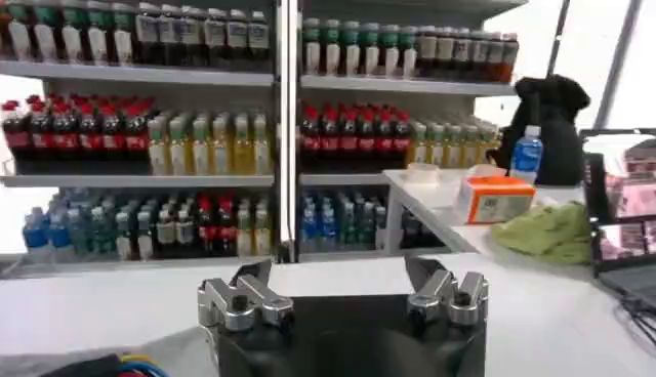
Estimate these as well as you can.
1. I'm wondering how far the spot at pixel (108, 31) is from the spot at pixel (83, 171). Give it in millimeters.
471 mm
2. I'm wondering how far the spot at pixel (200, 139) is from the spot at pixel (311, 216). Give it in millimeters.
496 mm
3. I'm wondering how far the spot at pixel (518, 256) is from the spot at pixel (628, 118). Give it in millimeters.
2090 mm
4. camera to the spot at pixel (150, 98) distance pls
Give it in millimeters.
1327 mm
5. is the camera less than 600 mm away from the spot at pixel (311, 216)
no
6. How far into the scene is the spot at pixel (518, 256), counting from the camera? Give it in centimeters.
62.3 cm
